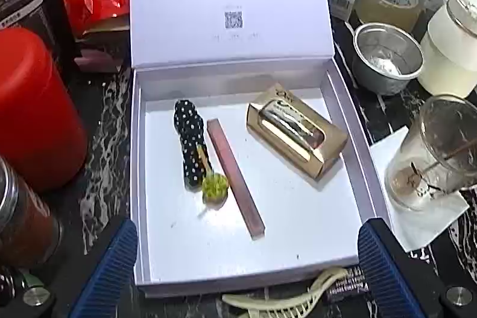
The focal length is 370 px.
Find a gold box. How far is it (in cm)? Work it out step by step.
Location: (297, 131)
Edges: (253, 100), (335, 160)
Size in pixels = sqrt((335 - 253)**2 + (160 - 100)**2) = 102 px
Physical size ~ 10.3 cm
Depth = focal length * physical size / size in pixels = 370 * 10.3 / 102 = 37.4 cm
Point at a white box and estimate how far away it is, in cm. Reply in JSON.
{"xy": [230, 14], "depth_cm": 38.7}
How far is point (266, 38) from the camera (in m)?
0.391
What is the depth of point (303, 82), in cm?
43.2
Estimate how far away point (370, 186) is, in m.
0.336
